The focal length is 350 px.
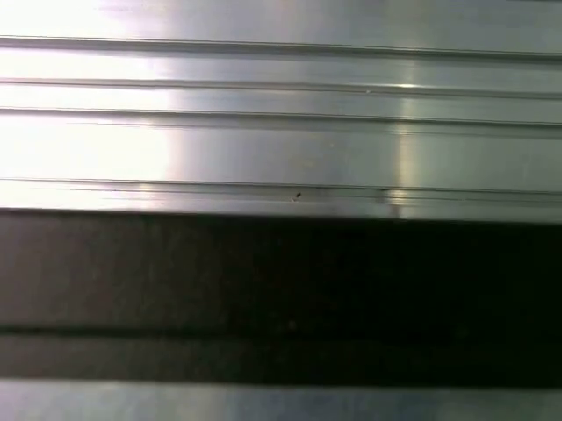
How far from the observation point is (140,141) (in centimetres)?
20.0

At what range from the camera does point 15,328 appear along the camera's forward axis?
18.3 cm

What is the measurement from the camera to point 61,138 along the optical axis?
0.646 feet

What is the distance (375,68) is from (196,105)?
0.104m

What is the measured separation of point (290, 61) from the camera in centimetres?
19.3

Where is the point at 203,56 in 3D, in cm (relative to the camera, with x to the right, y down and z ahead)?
(-4.3, -8.9, 19.3)

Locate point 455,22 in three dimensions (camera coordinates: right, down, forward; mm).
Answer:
(98, -108, 193)

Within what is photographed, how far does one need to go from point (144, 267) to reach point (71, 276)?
39 millimetres

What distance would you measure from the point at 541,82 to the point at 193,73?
0.652ft

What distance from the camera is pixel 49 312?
18.3 cm

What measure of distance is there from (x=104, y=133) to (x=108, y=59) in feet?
0.134

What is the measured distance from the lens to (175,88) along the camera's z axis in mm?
197

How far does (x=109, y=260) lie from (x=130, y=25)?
0.423ft

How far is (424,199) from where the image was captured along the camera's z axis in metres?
0.197

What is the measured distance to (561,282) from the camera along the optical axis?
0.184m

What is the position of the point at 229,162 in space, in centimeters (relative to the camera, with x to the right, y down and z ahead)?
(-2.9, -3.0, 20.2)

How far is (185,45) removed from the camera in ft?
0.627

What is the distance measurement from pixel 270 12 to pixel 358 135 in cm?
8.4
